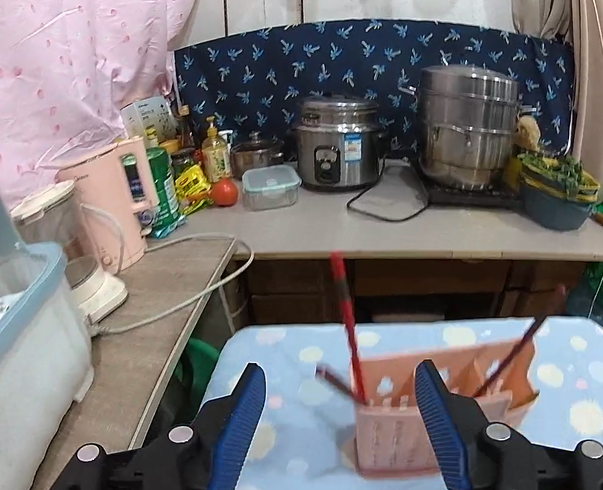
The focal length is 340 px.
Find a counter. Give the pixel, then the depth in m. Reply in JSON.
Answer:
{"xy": [392, 231], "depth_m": 0.724}

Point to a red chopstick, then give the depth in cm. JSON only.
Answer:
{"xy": [349, 324], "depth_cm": 26.7}

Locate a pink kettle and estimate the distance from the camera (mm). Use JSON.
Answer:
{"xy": [113, 198], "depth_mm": 587}

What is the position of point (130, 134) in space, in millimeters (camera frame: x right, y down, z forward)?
(-554, -364, 943)

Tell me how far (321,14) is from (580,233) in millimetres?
1109

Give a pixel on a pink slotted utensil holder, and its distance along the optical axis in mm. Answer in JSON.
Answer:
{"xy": [409, 417], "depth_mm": 230}

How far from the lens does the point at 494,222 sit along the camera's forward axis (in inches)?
29.22

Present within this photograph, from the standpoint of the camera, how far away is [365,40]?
0.95 m

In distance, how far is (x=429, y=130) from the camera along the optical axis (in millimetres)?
799

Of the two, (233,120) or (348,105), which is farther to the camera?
(233,120)

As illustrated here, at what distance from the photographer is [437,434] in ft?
0.27

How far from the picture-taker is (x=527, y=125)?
2.593 feet

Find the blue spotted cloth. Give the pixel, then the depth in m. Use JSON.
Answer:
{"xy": [584, 417], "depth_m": 0.287}

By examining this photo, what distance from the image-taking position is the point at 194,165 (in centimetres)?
97.0

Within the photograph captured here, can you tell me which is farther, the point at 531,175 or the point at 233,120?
the point at 233,120

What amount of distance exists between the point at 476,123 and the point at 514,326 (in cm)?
50.4

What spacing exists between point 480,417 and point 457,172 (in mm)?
835

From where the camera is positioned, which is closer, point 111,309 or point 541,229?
point 111,309

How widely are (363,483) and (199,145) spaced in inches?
40.57

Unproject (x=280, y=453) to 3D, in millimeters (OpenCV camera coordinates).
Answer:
(-31, 245, 345)

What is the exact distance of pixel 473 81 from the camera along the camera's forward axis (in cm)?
66.0

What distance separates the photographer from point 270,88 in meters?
1.10
